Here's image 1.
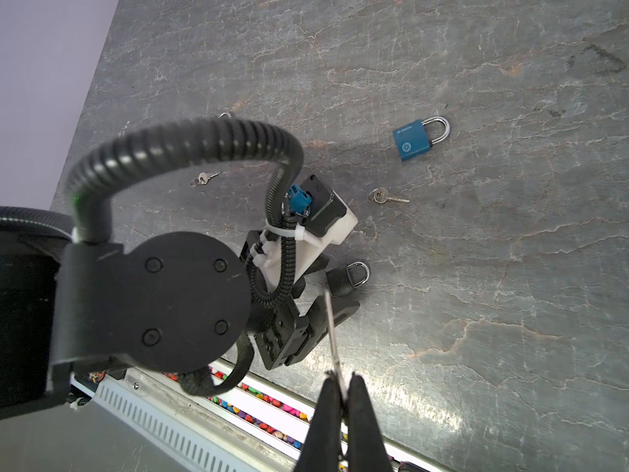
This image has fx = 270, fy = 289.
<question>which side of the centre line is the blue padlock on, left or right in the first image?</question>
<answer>right</answer>
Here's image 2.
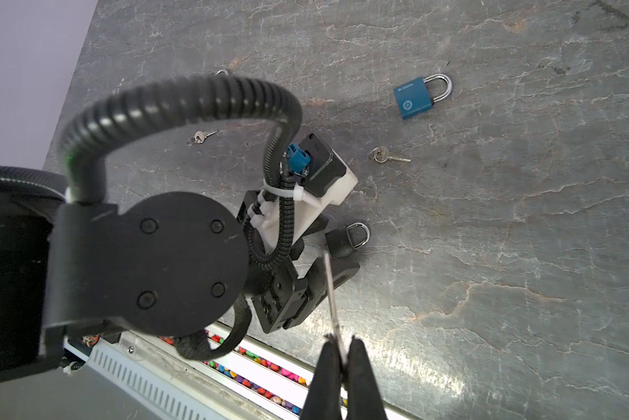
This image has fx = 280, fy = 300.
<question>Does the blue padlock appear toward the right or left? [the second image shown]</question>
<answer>right</answer>
